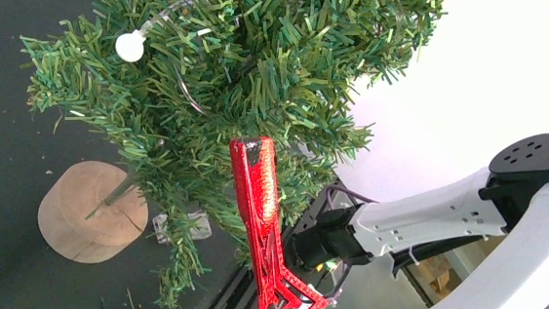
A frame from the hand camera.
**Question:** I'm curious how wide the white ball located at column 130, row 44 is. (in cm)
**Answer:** 1.5 cm

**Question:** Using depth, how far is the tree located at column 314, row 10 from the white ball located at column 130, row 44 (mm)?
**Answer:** 106 mm

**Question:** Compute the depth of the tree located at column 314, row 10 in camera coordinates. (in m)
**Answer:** 0.217 m

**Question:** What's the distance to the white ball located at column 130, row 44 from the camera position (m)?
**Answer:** 0.215 m

